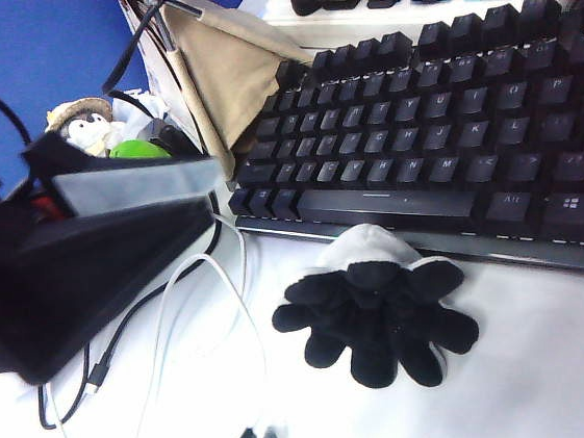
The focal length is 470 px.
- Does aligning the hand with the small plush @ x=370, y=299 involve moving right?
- Yep
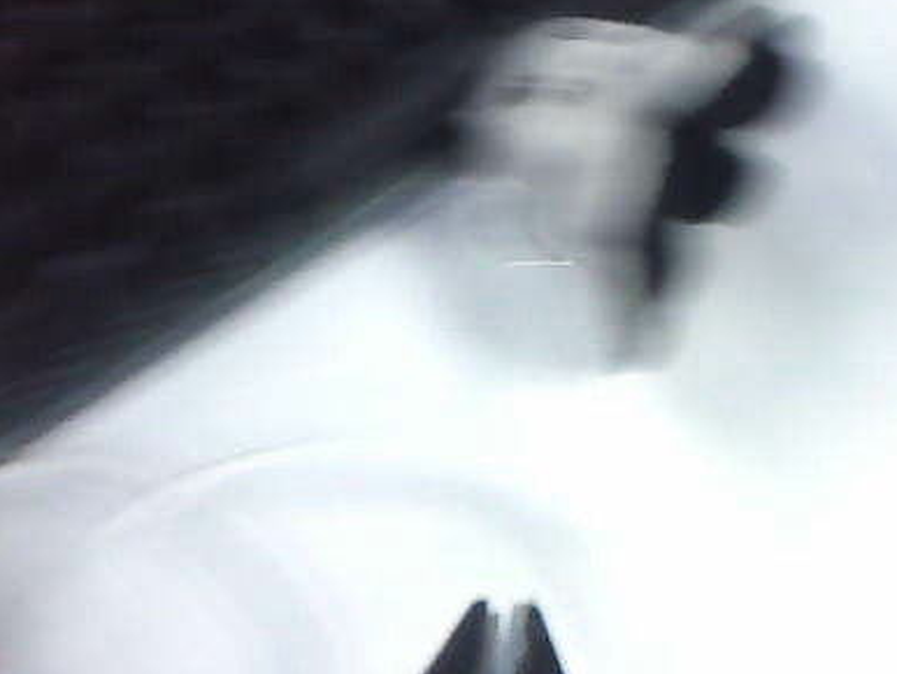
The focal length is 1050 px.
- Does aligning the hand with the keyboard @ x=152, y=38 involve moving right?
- Nope
